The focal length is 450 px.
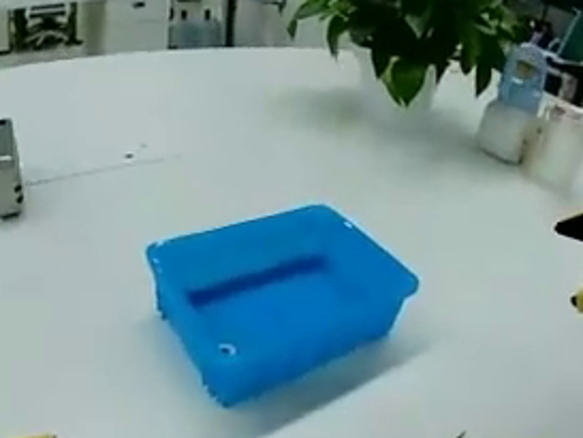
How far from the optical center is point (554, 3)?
4203mm

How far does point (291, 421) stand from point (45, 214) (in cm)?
31.7

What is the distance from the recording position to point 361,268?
370mm

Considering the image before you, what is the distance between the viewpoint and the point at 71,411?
0.804 feet

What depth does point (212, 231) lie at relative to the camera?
1.111ft

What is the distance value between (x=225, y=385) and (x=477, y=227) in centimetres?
38.4

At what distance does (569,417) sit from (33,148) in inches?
26.13

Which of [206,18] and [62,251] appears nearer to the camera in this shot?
[62,251]

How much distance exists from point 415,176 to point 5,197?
50.9 centimetres

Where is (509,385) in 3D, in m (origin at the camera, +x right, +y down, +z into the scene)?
(0.176, 0.133, 0.317)

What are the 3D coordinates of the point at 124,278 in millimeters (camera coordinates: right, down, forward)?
(-139, 50, 358)

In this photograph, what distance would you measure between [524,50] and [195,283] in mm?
652

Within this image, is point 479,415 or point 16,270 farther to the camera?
point 16,270

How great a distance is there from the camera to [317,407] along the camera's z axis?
28.3 centimetres

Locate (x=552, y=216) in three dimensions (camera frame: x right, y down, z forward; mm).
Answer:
(383, -4, 587)

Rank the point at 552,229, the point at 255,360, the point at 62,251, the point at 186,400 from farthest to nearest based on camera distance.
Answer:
the point at 552,229 > the point at 62,251 > the point at 186,400 > the point at 255,360

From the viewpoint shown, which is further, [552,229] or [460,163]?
[460,163]

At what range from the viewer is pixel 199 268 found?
0.343 metres

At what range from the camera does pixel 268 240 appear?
1.232 feet

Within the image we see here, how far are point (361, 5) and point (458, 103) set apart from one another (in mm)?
462

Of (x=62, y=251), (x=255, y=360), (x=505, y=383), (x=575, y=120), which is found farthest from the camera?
(x=575, y=120)

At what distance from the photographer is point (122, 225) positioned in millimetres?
419

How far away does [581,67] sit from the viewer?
5.261 ft
